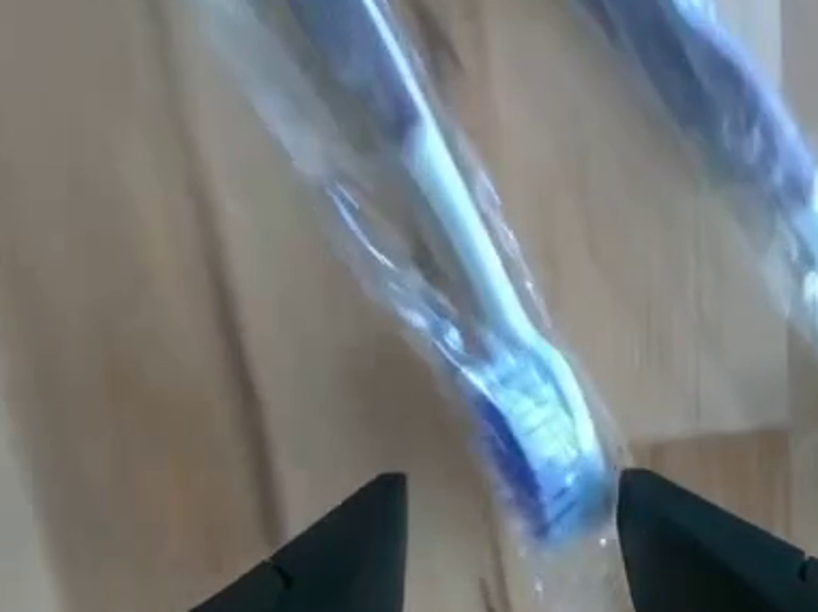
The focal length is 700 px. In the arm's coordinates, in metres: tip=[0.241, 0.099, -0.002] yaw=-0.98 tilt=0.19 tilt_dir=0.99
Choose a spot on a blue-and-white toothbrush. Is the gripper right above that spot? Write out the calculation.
Blue-and-white toothbrush: pixel (537, 428)
Where the gripper would land: (525, 493)
Gap right in the image ≈ 0.001 m
Gap up in the image ≈ 0.012 m
Image right, in the arm's axes = (cos(yaw), sin(yaw)) = (cos(-0.98), sin(-0.98)) = (0.557, -0.830)
Image up, in the arm's axes = (-sin(yaw), cos(yaw)) = (0.830, 0.557)
Move = gap right × image right + gap up × image up = 0.001 × (0.557, -0.830) + 0.012 × (0.830, 0.557) = (0.011, 0.006) m
Goal = tip + move = (0.241, 0.099) + (0.011, 0.006) = (0.252, 0.105) m
Distance to move = √(0.011² + 0.006²) = 0.013 m
Lined up (within 0.02 m)? 0.013 < 0.02, so yes
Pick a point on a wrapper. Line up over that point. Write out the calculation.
Wrapper: pixel (312, 46)
Where the gripper would land: (525, 493)
Gap right in the image ≈ -0.032 m
Gap up in the image ≈ 0.066 m
Image right, in the arm's axes = (cos(yaw), sin(yaw)) = (cos(-0.98), sin(-0.98)) = (0.557, -0.830)
Image up, in the arm's axes = (-sin(yaw), cos(yaw)) = (0.830, 0.557)
Move = gap right × image right + gap up × image up = -0.032 × (0.557, -0.830) + 0.066 × (0.830, 0.557) = (0.037, 0.063) m
Goal = tip + move = (0.241, 0.099) + (0.037, 0.063) = (0.278, 0.162) m
Distance to move = √(0.037² + 0.063²) = 0.073 m
Lined up before moving (within 0.02 m)? 0.073 ≥ 0.02, so no
